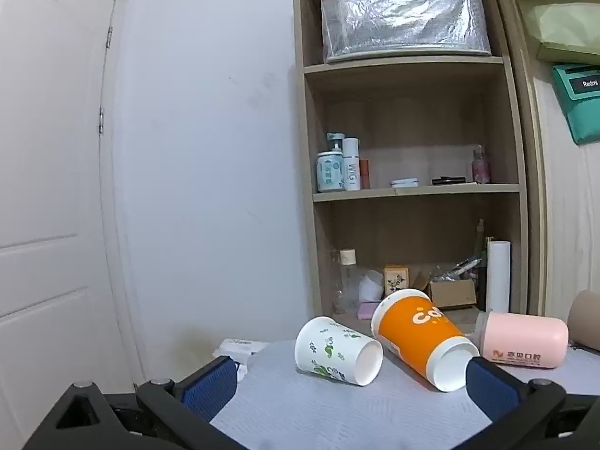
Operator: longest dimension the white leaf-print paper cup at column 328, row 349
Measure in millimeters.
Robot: Around 100 millimeters
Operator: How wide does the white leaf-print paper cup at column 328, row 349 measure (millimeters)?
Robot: Around 59 millimeters
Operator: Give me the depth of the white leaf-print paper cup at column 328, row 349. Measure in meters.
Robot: Around 0.382 meters
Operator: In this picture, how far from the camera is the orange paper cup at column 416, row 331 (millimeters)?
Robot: Around 388 millimeters
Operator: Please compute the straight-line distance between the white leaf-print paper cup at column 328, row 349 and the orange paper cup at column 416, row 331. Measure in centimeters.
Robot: Around 9.8 centimeters
